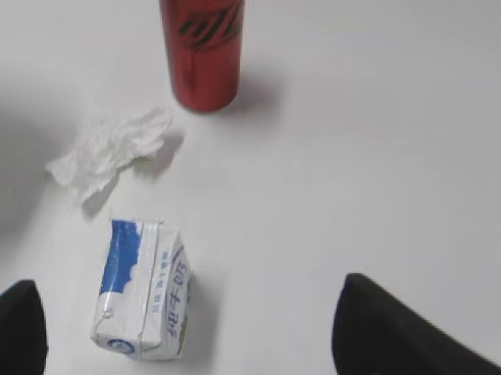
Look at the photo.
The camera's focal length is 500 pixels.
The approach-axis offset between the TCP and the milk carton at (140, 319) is 10.1 cm.
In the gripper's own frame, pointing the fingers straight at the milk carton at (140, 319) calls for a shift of 2.4 cm left and 7.4 cm down.
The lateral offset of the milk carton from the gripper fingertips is 2.4 cm left.
